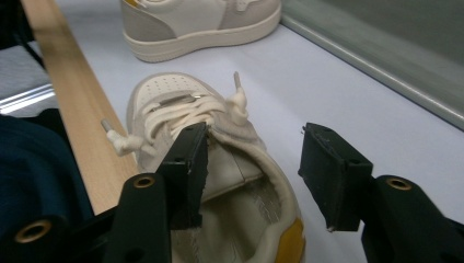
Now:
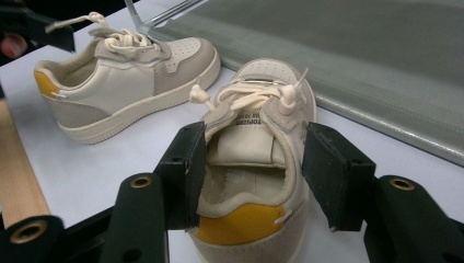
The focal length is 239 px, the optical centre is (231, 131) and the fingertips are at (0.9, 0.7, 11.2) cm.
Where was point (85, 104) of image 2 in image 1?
[160, 20]
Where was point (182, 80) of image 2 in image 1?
[246, 21]
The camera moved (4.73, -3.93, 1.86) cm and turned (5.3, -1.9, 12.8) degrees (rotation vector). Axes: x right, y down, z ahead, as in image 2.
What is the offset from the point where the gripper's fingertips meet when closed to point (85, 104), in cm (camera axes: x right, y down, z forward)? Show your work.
Same point in image 1: (160, 20)
Lens distortion: small
With the camera's turn undone = (160, 20) rotated by (-5.3, 1.9, -12.8) degrees = (151, 63)
Shift in x = 151 − 85 = 66 px
Pixels from centre = 151 − 231 = -80 px
Depth = (focal length × move right − pixels from centre × move ahead) ÷ shift = (239 × 4.73 − (-80) × 1.86) ÷ 66 = (1130.47 − (-148.8)) ÷ 66 = 1279.27 ÷ 66 = 19.4 cm
Right of the camera = (x − centre x) × depth ÷ focal length = (85 − 231) × 19.4 ÷ 239 = -11.9 cm
Down from the camera = (y − centre y) × depth ÷ focal length = (104 − 131) × 19.4 ÷ 239 = -2.2 cm
From the fingertips = (right, down, depth) − fingertips = (-11.9, -2.2, 19.4) − (0.9, 0.7, 11.2) = (-12.8, -2.9, 8.2) cm
Would the fingertips close on that exact spot? no
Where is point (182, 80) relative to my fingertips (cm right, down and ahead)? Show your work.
Same point in image 1: (246, 21)
Lens distortion: small
With the camera's turn undone = (246, 21) rotated by (-5.3, 1.9, -12.8) degrees = (232, 45)
Shift in x = 232 − 182 = 50 px
Pixels from centre = 232 − 231 = 1 px
Depth = (focal length × move right − pixels from centre × move ahead) ÷ shift = (239 × 4.73 − 1 × 1.86) ÷ 50 = (1130.47 − 1.86) ÷ 50 = 1128.61 ÷ 50 = 22.6 cm
Right of the camera = (x − centre x) × depth ÷ focal length = (182 − 231) × 22.6 ÷ 239 = -4.6 cm
Down from the camera = (y − centre y) × depth ÷ focal length = (80 − 131) × 22.6 ÷ 239 = -4.8 cm
From the fingertips = (right, down, depth) − fingertips = (-4.6, -4.8, 22.6) − (0.9, 0.7, 11.2) = (-5.5, -5.5, 11.4) cm
Would the fingertips close on that exact spot? no
